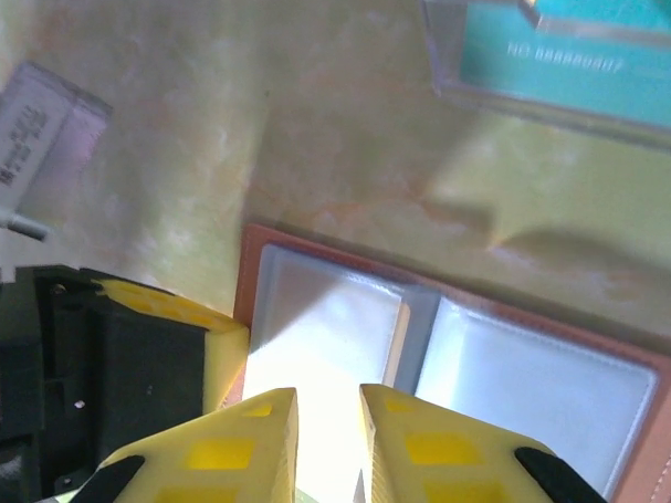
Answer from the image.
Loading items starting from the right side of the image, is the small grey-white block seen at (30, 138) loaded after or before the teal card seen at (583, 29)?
after

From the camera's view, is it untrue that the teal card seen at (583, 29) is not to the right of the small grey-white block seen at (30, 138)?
yes

